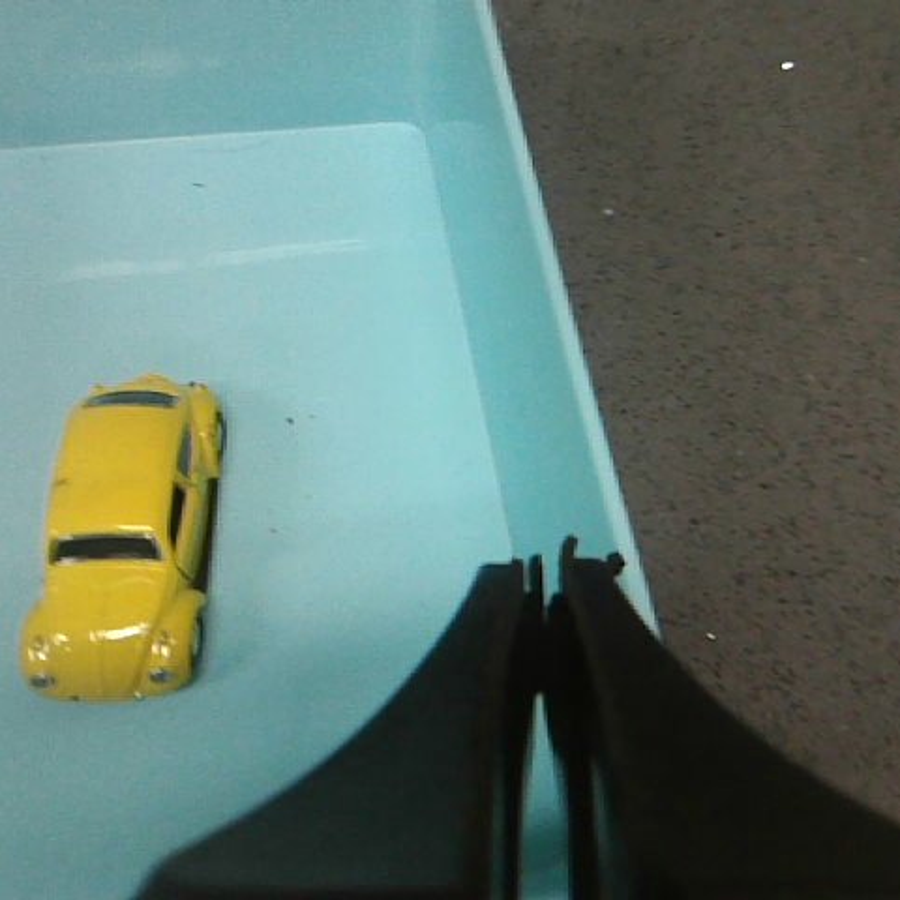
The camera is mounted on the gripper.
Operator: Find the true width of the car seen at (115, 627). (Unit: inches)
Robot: 1.9
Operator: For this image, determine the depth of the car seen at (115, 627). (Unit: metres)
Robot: 0.256
